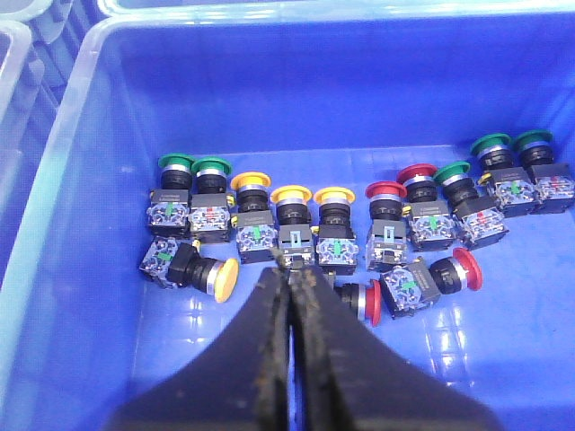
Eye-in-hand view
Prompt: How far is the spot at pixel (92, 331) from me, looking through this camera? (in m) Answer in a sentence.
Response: The camera sees the spot at pixel (92, 331) at a depth of 0.284 metres.

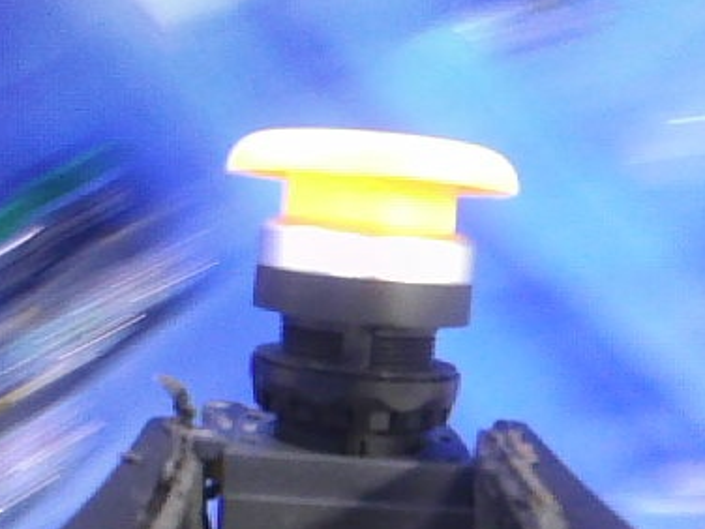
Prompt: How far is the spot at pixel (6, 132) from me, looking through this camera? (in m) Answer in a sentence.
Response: The camera sees the spot at pixel (6, 132) at a depth of 0.372 metres.

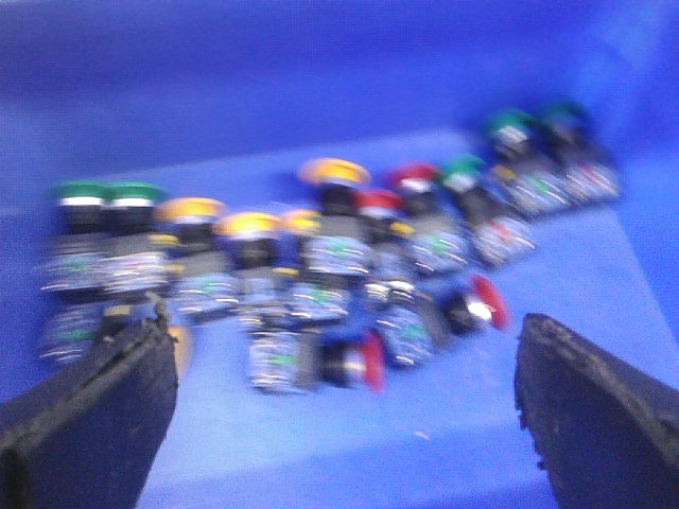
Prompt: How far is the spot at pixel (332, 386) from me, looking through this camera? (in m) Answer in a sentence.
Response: The camera sees the spot at pixel (332, 386) at a depth of 0.331 metres.

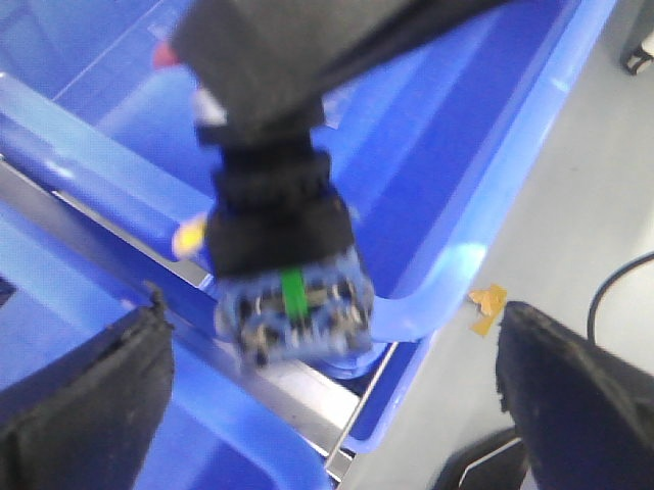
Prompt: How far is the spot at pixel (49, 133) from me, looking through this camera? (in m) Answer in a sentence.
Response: The camera sees the spot at pixel (49, 133) at a depth of 0.197 metres.

